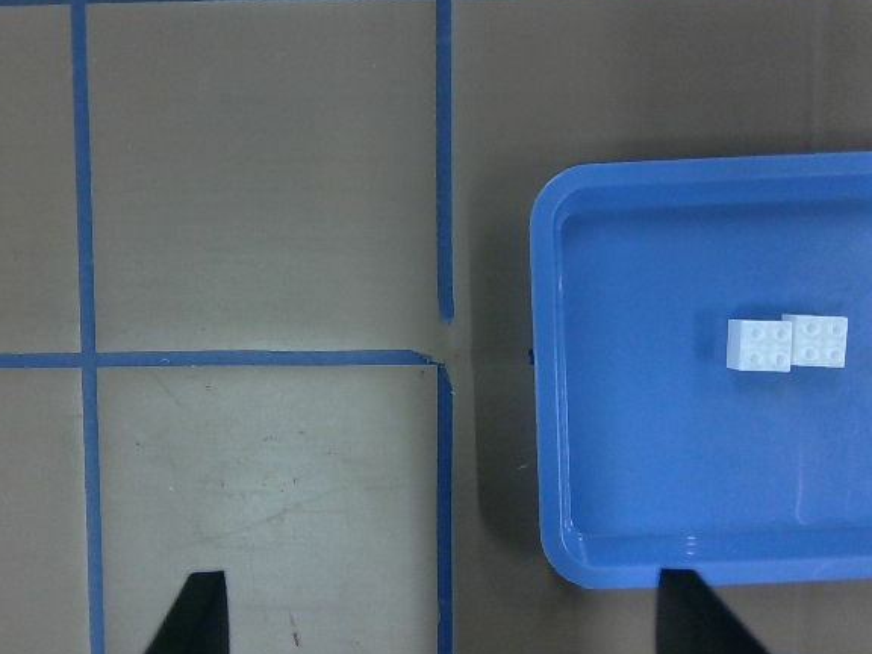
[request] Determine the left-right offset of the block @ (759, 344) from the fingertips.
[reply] From here, 21.7 centimetres to the right.
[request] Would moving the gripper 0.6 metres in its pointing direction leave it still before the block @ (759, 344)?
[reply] no
